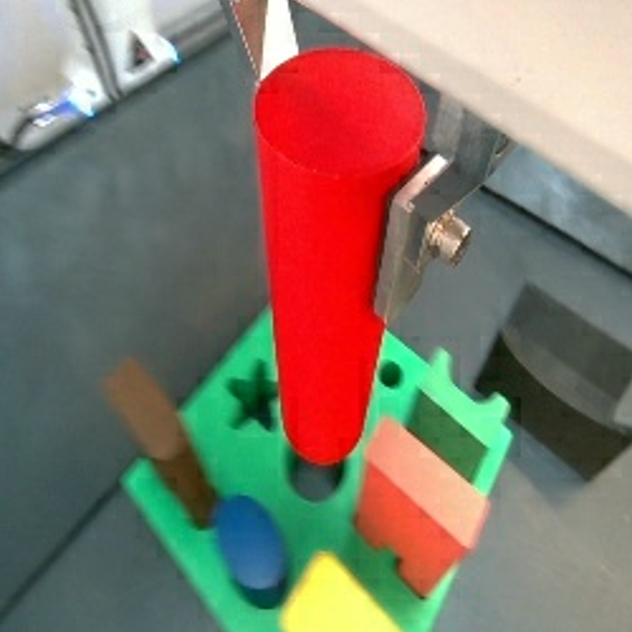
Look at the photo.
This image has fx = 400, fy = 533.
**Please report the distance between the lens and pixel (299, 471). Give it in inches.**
about 14.3 inches

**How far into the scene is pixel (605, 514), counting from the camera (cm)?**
about 35.0 centimeters

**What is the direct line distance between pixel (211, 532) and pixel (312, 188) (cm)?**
about 25.3 centimeters

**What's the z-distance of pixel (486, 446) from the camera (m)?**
about 0.276 meters

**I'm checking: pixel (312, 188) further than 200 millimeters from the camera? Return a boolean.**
false

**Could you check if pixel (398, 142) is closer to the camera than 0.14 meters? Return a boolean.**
true

